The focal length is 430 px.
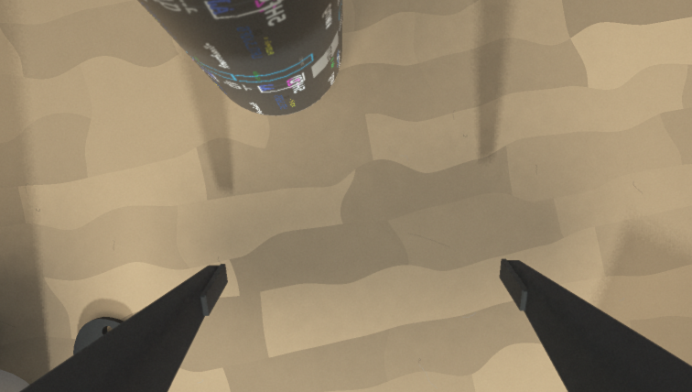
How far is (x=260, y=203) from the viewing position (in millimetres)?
172

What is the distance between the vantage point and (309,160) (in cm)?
17.3

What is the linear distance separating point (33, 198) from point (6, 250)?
0.074ft

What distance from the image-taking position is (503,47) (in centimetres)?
17.6

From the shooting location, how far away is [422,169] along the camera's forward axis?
0.173 meters

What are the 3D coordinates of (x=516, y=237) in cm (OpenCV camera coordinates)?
(7.0, 1.7, 17.2)

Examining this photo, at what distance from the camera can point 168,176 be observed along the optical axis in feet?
0.564

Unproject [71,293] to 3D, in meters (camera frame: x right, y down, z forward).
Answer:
(-0.107, 0.038, 0.169)

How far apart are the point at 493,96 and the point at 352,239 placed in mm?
83

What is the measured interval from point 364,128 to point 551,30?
89 millimetres

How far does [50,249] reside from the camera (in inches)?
6.69

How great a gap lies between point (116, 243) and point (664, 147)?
22.6 cm

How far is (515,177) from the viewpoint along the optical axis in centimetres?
17.3

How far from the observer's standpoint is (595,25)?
17.7 cm

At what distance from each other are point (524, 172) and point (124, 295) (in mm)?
168

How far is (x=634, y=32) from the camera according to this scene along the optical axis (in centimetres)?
17.7

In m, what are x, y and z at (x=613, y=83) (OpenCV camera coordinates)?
(0.112, -0.047, 0.176)

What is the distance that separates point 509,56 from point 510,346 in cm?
11.9
